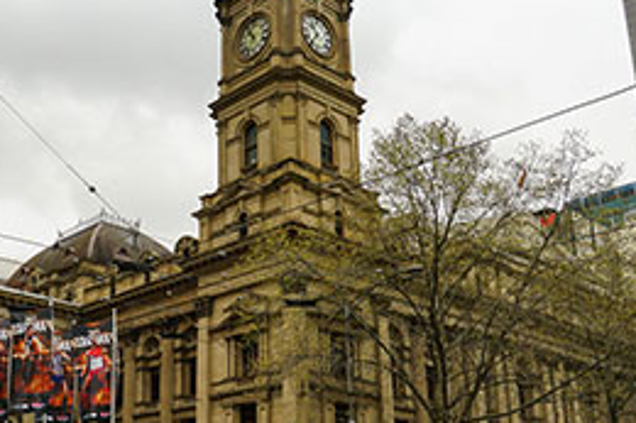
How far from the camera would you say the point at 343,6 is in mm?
51081

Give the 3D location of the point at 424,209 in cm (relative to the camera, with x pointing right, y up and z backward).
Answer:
(392, 9, -3340)

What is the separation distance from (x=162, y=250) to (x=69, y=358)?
1278 inches

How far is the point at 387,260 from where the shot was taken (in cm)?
3413

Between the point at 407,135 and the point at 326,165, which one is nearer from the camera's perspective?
the point at 407,135

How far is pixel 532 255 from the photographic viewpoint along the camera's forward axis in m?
34.9

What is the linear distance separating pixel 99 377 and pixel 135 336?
1666cm

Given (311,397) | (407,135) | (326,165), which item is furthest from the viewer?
(326,165)

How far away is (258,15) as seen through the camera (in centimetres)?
4893

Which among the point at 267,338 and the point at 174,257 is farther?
the point at 174,257

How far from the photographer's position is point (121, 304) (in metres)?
51.1

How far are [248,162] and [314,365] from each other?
13728 millimetres

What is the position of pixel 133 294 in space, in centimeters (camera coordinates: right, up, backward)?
(-1048, -470, -5008)

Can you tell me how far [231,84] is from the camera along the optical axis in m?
48.8

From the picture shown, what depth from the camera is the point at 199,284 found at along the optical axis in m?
45.6

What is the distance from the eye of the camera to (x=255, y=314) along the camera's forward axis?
120 ft

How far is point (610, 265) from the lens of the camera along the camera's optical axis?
3969 centimetres

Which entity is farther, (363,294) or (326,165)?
(326,165)

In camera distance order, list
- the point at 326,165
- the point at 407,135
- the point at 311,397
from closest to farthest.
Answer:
the point at 407,135 < the point at 311,397 < the point at 326,165

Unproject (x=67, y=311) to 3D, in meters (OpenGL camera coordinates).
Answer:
(-15.96, -6.37, -56.10)

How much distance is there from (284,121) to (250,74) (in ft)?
13.7

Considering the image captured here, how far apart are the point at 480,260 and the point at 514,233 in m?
1.95

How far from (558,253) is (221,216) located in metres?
17.6
